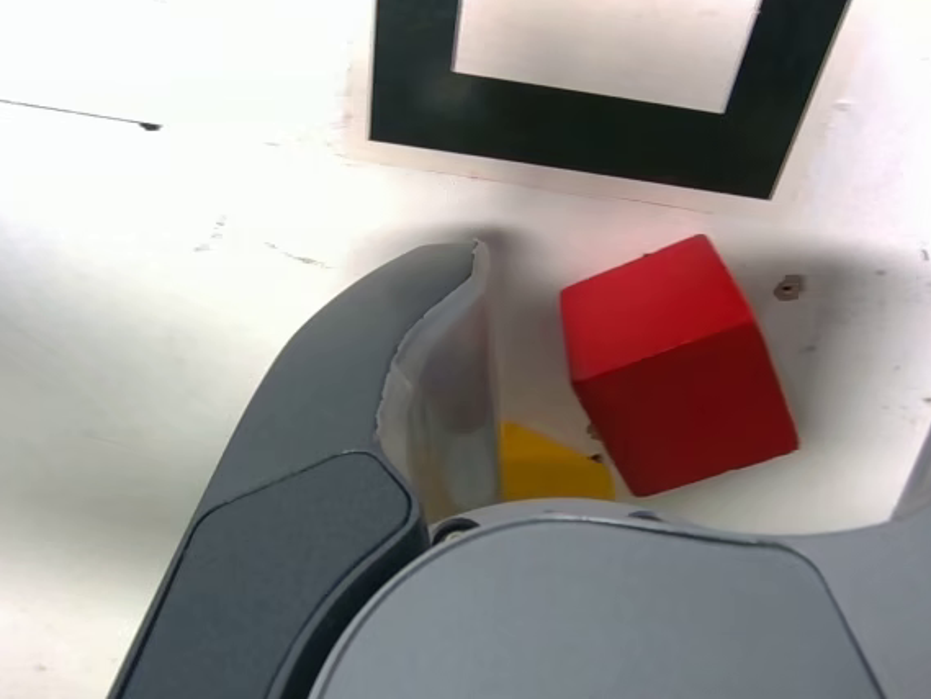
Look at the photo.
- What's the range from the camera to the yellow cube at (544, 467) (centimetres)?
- Looks like 19.4 cm.
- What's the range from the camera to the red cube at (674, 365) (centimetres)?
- Looks like 13.0 cm.
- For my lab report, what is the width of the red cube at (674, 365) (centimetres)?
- It measures about 3.9 cm.
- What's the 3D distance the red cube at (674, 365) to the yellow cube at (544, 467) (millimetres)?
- About 76 mm apart.
